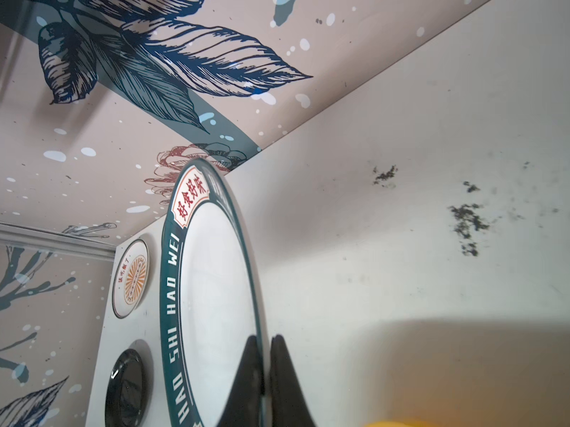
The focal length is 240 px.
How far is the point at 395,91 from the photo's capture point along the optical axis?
31.6 centimetres

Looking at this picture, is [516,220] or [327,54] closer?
[516,220]

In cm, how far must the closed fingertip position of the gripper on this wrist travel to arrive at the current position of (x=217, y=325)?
6.9

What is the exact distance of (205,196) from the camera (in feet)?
0.513

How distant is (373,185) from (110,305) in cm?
72.8

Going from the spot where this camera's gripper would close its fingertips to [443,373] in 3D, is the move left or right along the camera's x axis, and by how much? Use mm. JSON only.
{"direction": "right", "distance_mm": 144}

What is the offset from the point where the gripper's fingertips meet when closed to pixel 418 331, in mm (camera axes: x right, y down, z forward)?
(133, 54, 142)

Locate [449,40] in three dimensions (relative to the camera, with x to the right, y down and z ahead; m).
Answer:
(0.192, -0.191, 0.295)

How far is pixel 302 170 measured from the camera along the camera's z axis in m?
0.368

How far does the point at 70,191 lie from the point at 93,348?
1.435 feet

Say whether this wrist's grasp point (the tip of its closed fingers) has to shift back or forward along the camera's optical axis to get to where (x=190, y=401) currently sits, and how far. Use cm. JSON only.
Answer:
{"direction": "forward", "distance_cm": 7.2}

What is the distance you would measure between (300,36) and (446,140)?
0.207m

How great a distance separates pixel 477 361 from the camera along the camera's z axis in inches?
8.26

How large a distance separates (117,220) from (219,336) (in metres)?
0.630

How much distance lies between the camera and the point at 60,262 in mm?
637

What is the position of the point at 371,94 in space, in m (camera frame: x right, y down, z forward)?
(0.117, -0.152, 0.336)

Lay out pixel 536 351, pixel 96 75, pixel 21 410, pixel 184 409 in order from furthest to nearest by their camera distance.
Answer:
pixel 21 410 > pixel 96 75 > pixel 536 351 > pixel 184 409

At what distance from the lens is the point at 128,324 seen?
0.544 m

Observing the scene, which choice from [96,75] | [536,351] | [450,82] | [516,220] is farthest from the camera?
[96,75]

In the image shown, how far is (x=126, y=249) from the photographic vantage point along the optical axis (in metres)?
0.621

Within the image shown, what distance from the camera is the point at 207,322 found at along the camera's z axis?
162 mm

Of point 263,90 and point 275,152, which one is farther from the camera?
point 275,152

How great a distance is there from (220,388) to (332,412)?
170 mm

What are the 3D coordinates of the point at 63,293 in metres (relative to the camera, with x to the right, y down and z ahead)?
(-0.619, 0.210, 0.624)

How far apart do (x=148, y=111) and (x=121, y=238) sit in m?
0.501

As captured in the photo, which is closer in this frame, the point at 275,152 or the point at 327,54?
the point at 327,54

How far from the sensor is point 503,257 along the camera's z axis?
0.219 metres
